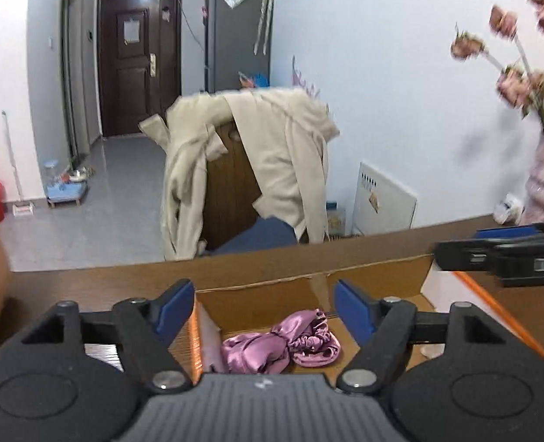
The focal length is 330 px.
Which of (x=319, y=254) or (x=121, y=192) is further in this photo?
(x=121, y=192)

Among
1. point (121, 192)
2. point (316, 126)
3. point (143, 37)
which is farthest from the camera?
point (143, 37)

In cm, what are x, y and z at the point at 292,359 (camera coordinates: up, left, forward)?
(-14.9, -2.3, 32.6)

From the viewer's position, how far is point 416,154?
1.088m

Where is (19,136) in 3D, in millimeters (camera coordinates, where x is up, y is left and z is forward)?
(607, 1883, 1827)

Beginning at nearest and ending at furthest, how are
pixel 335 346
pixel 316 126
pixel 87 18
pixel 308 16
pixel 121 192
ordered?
1. pixel 335 346
2. pixel 316 126
3. pixel 308 16
4. pixel 121 192
5. pixel 87 18

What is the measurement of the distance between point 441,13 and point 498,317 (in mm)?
974

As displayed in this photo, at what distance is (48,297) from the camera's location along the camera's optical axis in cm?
37.5

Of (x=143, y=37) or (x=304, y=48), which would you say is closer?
(x=304, y=48)

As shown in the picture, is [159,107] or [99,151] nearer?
[99,151]

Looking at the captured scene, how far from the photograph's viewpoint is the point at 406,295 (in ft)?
1.361

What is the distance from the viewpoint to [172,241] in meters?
0.997

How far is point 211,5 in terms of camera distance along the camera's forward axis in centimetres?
222.1

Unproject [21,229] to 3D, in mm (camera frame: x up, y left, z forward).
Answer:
(-84, 1807, 1838)

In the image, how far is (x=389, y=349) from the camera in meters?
0.072

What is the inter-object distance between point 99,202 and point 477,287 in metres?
2.508

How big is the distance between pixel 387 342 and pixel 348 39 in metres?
1.631

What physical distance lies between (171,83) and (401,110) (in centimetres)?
364.6

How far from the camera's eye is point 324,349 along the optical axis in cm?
31.9

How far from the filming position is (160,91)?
394.0cm

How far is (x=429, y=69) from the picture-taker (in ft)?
3.045

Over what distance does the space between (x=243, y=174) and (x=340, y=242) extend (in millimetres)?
503

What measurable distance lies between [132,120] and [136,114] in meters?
0.100
